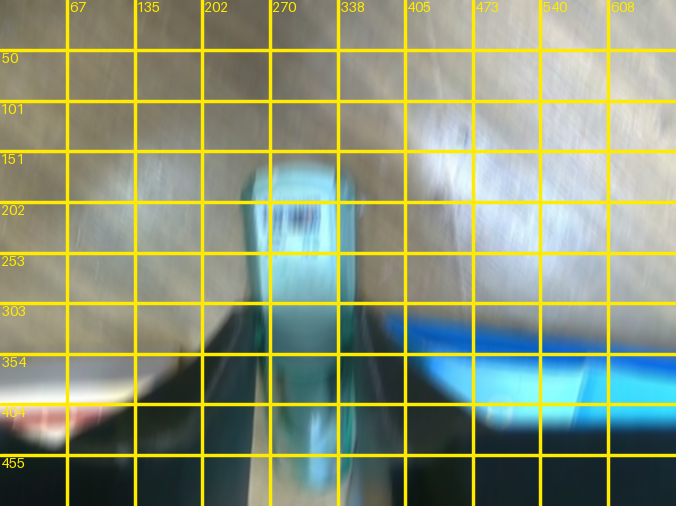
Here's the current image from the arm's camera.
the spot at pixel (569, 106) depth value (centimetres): 13.7
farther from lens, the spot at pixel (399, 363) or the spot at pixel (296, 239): spot at pixel (296, 239)
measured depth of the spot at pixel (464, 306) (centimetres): 15.1
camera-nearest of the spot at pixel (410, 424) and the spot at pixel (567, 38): spot at pixel (410, 424)
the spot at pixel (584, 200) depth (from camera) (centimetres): 14.2
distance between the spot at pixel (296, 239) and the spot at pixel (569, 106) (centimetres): 7.1
